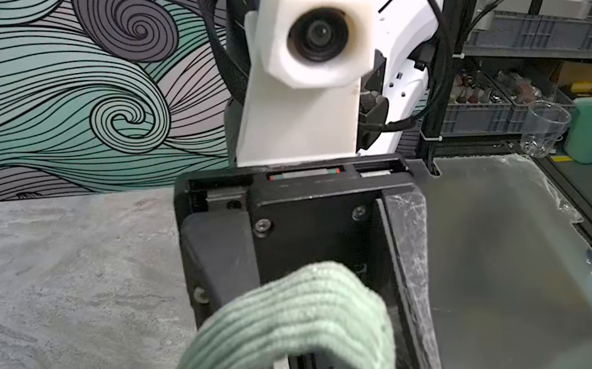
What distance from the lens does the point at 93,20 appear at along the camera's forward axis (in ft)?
2.075

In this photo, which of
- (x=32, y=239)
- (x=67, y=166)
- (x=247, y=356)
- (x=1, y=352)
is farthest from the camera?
(x=67, y=166)

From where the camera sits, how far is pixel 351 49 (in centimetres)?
13.2

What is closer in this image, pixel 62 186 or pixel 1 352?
pixel 1 352

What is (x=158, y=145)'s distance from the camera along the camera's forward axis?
2.492ft

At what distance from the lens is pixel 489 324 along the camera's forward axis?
1.767ft

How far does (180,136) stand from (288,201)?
2.048 ft

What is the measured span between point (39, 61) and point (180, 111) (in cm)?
18.8

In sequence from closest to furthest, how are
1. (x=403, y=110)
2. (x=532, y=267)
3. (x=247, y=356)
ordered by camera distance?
(x=247, y=356), (x=403, y=110), (x=532, y=267)

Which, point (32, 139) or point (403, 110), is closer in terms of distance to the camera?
point (403, 110)

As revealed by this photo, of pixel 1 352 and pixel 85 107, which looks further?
pixel 85 107

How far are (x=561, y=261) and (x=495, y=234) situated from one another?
0.110 m

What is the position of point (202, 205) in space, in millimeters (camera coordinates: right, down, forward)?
(-34, 7, 175)

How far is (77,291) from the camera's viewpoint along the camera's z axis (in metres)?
0.593

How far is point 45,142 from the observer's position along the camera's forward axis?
28.86 inches

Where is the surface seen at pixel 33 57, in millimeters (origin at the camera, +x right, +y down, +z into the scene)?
(-351, -167, 655)

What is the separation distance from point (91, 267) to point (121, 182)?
204 millimetres

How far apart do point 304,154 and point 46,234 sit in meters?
0.593

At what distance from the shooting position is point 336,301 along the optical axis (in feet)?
0.303

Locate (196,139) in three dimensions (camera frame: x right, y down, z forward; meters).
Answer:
(-0.160, -0.073, 0.762)

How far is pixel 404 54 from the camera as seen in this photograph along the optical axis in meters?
0.397

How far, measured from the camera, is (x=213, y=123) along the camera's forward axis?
74.7cm

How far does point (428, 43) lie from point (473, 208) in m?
0.342
